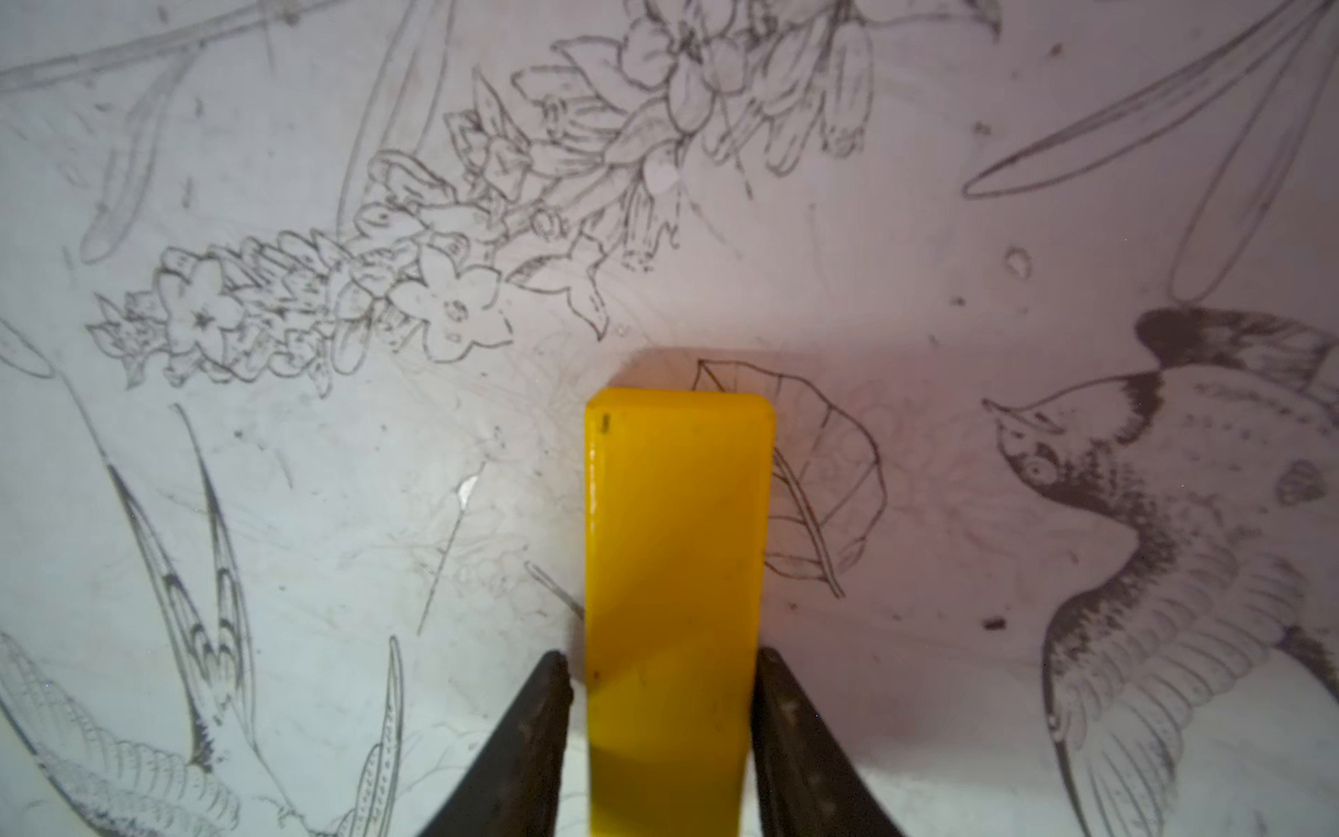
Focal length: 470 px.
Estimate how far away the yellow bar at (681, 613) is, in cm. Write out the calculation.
True span ~ 2.9 cm
Opposite edges: (586, 613), (758, 613)
Apparent span = 758 - 586 = 172 px
Distance from the camera = focal length * true span / apparent span = 470 * 2.9 / 172 = 7.9 cm
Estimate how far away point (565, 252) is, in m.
0.083
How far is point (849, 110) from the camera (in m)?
0.075
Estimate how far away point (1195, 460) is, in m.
0.081
